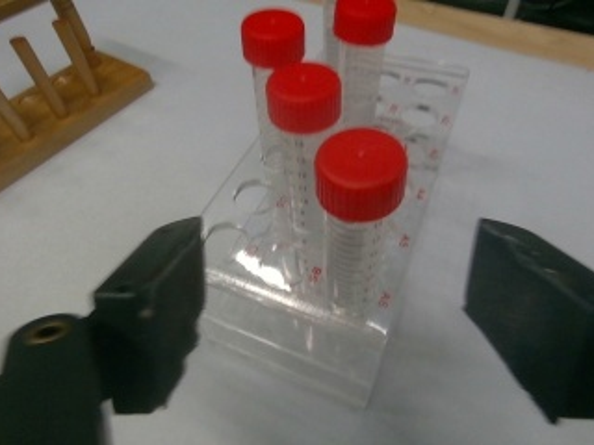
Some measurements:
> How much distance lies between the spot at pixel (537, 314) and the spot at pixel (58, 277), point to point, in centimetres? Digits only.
23.3
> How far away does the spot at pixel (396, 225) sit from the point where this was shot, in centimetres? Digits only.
14.8
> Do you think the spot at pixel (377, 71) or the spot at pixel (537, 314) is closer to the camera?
spot at pixel (537, 314)
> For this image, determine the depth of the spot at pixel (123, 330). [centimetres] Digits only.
6.8
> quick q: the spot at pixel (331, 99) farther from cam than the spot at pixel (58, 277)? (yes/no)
No
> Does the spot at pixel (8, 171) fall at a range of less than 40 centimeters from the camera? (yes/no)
Yes
